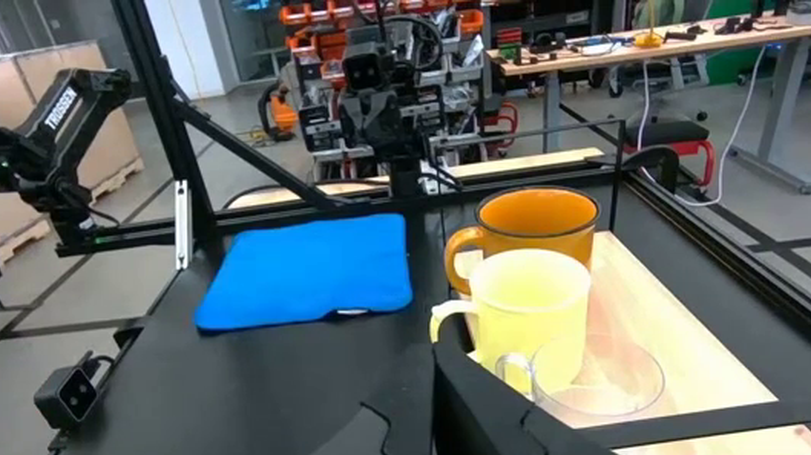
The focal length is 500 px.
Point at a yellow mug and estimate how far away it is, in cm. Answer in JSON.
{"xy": [529, 282], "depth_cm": 38.9}
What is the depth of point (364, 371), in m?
0.50
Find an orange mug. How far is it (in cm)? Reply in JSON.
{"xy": [529, 216], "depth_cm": 48.5}
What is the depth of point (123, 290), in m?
2.63
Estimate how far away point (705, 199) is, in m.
2.64
